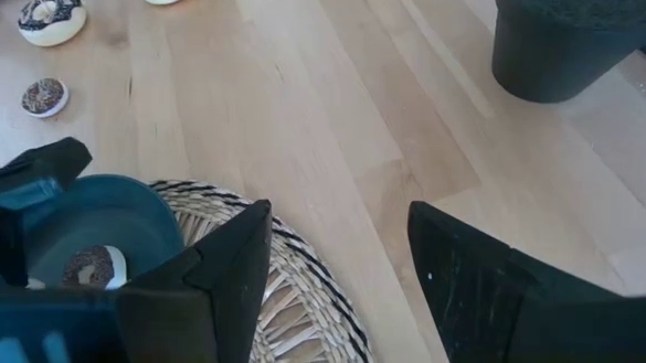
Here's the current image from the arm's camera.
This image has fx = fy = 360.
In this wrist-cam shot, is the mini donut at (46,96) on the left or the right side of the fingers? Left
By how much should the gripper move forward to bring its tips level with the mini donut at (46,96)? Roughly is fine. ~12 inches
